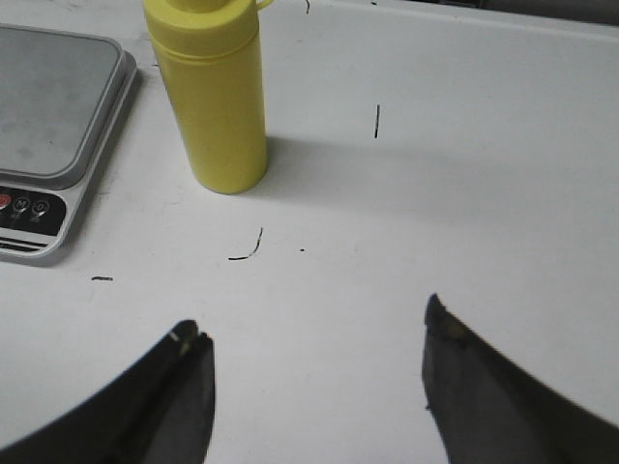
Question: Camera-to-spot at pixel (55,33) range?
(a) 412 mm
(b) 213 mm
(c) 110 mm
Answer: a

Question: Assess if the spot at pixel (281,260) is at a larger distance from the camera than the spot at pixel (463,20).
(a) Yes
(b) No
Answer: b

Question: Determine whether the spot at pixel (377,334) is positioned at a distance of less than 400 mm from the camera.
(a) No
(b) Yes
Answer: b

Question: Pick the nearer of the spot at pixel (238,304) and the spot at pixel (410,24).
(a) the spot at pixel (410,24)
(b) the spot at pixel (238,304)
Answer: b

Question: Depth estimate for the spot at pixel (604,128), please.
(a) 1701 mm
(b) 1081 mm
(c) 687 mm
(d) 437 mm
Answer: d

